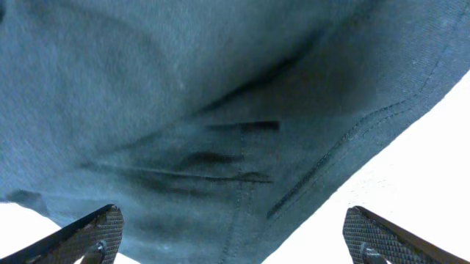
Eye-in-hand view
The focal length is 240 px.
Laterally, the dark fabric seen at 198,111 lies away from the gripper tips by 0.7 in to the left.
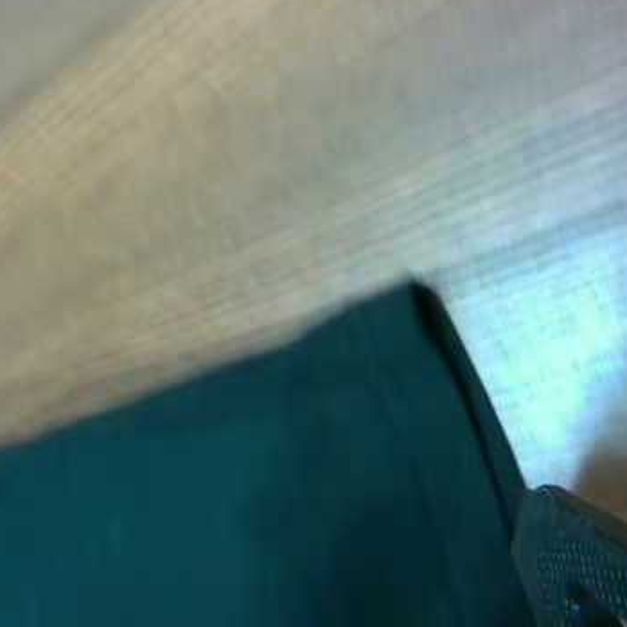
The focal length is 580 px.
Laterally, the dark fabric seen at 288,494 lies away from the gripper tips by 0.5 in to the right.
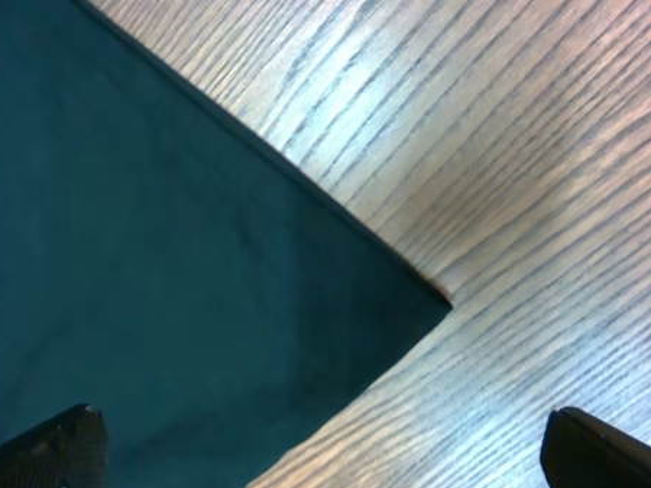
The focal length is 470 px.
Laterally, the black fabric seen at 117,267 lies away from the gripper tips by 4.5 in to the left.
